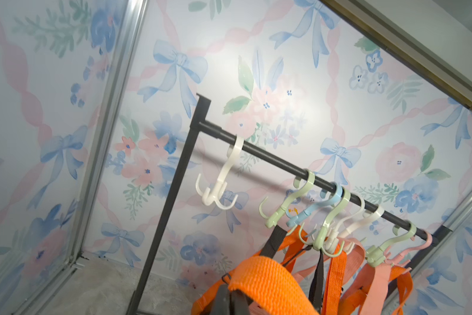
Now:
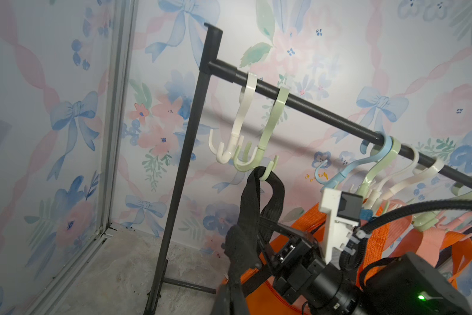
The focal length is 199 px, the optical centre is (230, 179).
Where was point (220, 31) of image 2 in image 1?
[209, 100]
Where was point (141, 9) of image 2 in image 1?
[137, 59]
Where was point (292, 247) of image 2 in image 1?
moved
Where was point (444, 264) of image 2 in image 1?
[392, 295]
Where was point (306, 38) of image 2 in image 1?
[279, 96]
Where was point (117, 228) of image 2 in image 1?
[89, 257]
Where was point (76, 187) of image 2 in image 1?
[52, 215]
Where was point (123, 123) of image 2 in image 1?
[109, 153]
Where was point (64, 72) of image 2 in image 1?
[61, 110]
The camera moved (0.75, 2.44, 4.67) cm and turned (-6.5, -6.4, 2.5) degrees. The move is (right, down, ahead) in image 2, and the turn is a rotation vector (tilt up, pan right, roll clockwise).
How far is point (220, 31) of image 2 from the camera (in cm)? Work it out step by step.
Same point in image 1: (209, 100)
Lens distortion: small, but non-square pixels can throw off triangulation
Estimated depth ≈ 24.1 cm
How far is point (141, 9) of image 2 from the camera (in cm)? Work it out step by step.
Same point in image 1: (137, 59)
Lens distortion: small, but non-square pixels can throw off triangulation
Estimated depth ≈ 45.9 cm
